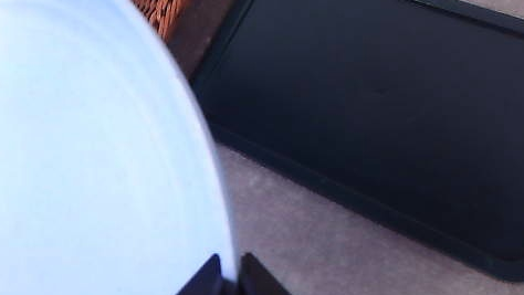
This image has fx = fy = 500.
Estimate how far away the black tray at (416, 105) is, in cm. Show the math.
True size ≈ 16.3 cm
Opposite edges: (356, 209), (454, 0)
Size in the image = sqrt((454 - 356)^2 + (209 - 0)^2) = 231 px
Depth = focal length * true size / size in the image = 500 * 16.3 / 231 = 35.3 cm
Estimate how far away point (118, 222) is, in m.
0.14
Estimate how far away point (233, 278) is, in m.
0.10
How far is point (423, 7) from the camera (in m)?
0.35
